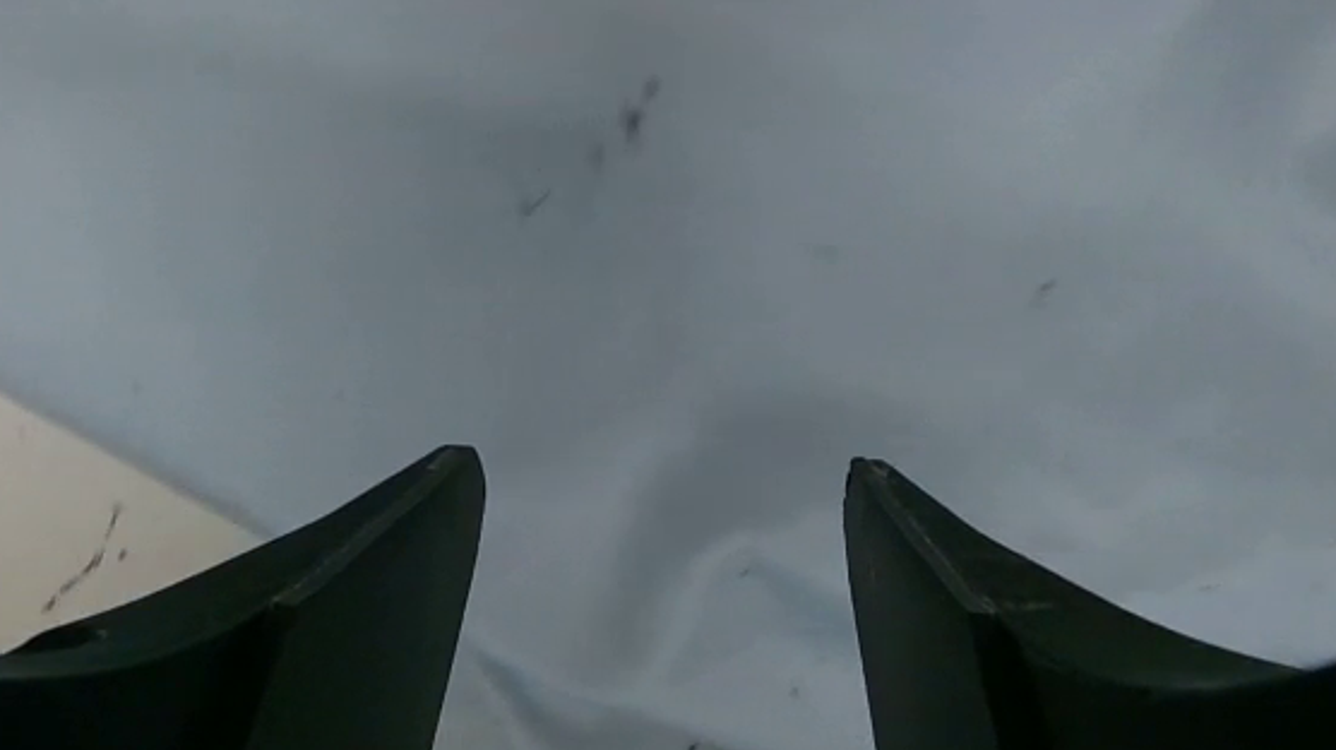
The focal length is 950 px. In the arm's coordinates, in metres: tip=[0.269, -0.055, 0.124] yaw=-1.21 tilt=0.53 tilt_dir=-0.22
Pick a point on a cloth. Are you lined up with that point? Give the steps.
Cloth: at (681, 145)
Where the gripper would land: (545, 262)
Gap right in the image ≈ 0.035 m
Gap up in the image ≈ 0.028 m
Image right, in the arm's axes = (cos(yaw), sin(yaw)) = (cos(-1.21), sin(-1.21)) = (0.353, -0.936)
Image up, in the arm's axes = (-sin(yaw), cos(yaw)) = (0.936, 0.353)
Move = gap right × image right + gap up × image up = 0.035 × (0.353, -0.936) + 0.028 × (0.936, 0.353) = (0.039, -0.023) m
Target = tip + move = (0.269, -0.055) + (0.039, -0.023) = (0.308, -0.078) m
Distance to move = √(0.039² + (-0.023)²) = 0.045 m
Lined up (within 0.02 m)? 0.045 ≥ 0.02, so no
